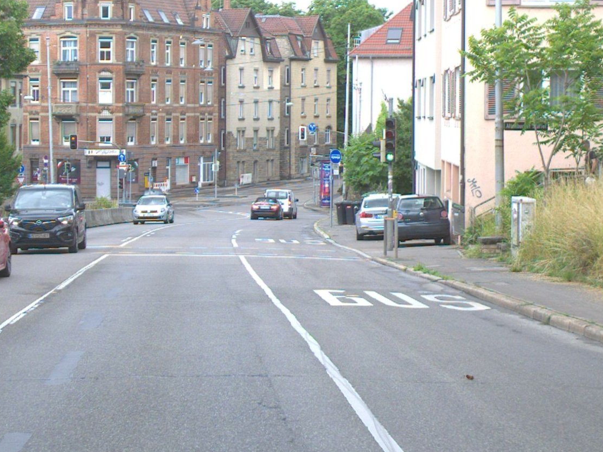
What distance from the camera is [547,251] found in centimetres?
3575

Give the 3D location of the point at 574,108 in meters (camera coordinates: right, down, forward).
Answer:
(5.90, -2.52, 40.13)

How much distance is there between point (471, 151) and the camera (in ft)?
172

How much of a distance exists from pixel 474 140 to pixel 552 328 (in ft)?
98.6

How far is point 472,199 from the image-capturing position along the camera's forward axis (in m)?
53.3

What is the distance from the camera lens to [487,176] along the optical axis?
160 feet

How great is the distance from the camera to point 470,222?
47.7m

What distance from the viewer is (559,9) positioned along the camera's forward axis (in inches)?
1904

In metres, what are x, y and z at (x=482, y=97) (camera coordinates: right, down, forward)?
(4.73, -3.33, 48.51)

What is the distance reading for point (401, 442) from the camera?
446 inches

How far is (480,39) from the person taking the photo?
159 feet

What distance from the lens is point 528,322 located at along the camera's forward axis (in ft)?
76.5

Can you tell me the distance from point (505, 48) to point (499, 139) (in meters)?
6.81

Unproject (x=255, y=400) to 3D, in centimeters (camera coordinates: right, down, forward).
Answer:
(-34, 128, 1360)

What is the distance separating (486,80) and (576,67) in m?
5.77

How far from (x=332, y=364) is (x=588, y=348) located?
413 centimetres

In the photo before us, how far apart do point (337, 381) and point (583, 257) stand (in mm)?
16432

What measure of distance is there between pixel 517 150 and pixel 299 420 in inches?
1235
